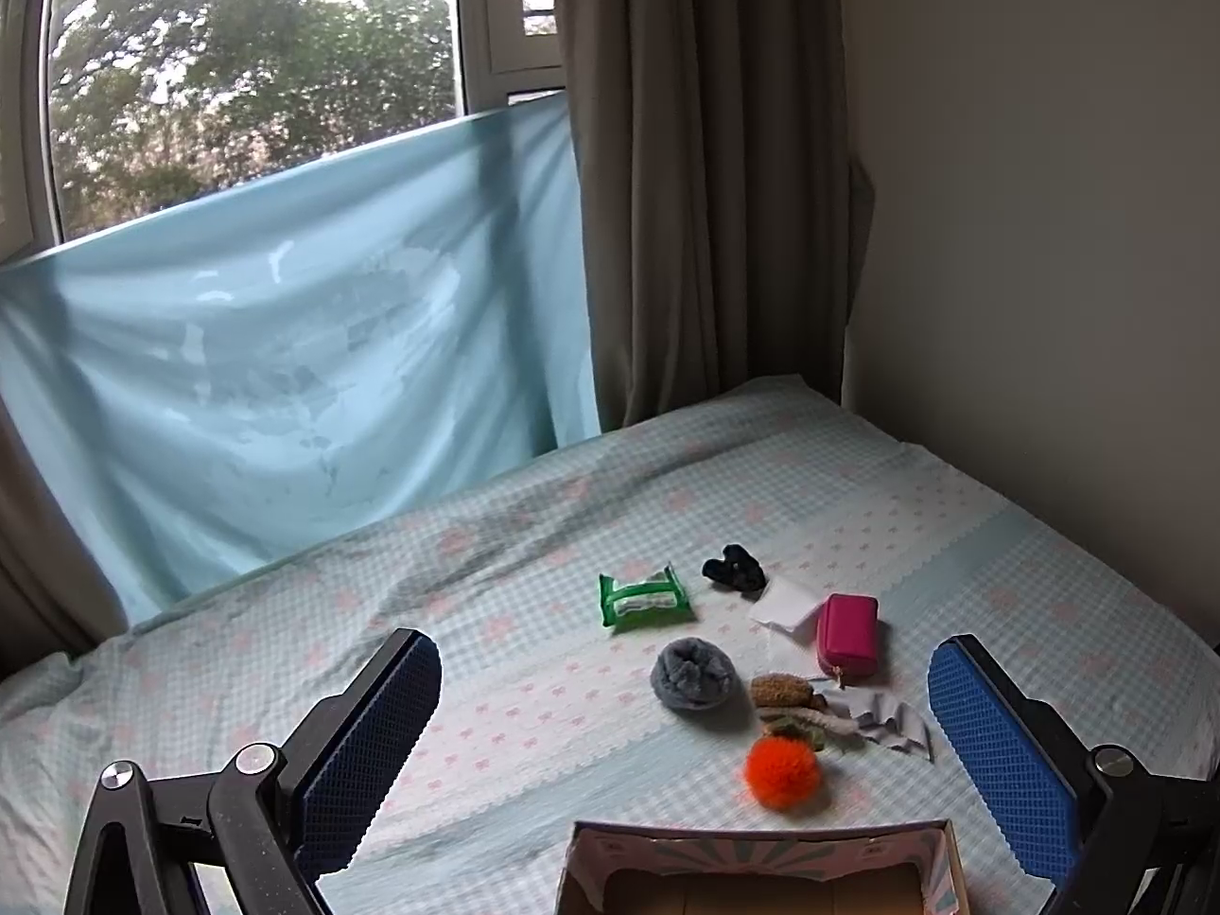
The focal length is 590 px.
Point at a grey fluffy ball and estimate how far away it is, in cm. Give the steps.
Location: (694, 672)
Edge pixels: (655, 696), (728, 657)
Size in the image = √((728 - 655)² + (696 - 657)²) = 83 px
Real size ≈ 8.9 cm
Distance = focal length · real size / size in the image = 590 · 8.9 / 83 = 63.3 cm
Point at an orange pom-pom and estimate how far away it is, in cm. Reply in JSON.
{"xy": [781, 769], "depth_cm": 49.1}
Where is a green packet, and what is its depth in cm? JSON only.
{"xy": [642, 598], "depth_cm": 70.1}
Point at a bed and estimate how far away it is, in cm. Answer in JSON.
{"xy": [213, 697], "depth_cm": 56.7}
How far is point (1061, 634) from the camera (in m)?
0.625
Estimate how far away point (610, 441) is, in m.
0.953
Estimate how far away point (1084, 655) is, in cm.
59.1
